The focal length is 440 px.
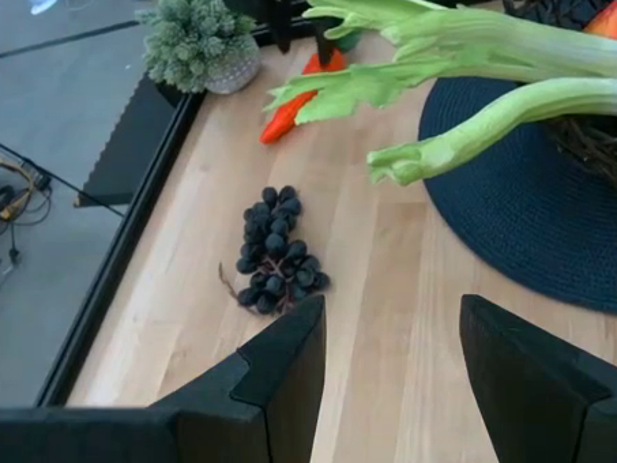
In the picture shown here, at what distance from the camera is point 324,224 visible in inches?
17.54

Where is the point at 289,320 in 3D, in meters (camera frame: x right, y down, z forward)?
(-0.004, 0.018, 0.088)

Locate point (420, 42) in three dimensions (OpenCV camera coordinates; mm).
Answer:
(62, -105, 242)

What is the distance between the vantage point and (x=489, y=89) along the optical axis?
0.434 metres

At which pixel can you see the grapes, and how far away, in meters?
(277, 253), 0.404 meters

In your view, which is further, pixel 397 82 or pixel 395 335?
pixel 395 335

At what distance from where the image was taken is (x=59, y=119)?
9.318 ft

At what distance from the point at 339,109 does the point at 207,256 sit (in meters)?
0.296

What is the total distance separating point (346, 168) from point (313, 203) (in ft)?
0.170

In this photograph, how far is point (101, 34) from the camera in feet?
10.657

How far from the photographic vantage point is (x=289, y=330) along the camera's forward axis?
0.083 m

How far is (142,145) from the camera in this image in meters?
2.274

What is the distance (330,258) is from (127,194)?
6.251ft

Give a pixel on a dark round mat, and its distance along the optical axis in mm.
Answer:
[568,247], 325 mm

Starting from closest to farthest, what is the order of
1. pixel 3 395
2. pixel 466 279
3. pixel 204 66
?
pixel 466 279 < pixel 204 66 < pixel 3 395

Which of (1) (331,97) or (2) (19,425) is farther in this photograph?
(1) (331,97)

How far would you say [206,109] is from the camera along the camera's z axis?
63.6 centimetres

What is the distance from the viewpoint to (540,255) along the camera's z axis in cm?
33.2

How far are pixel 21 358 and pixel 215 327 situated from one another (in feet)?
6.098
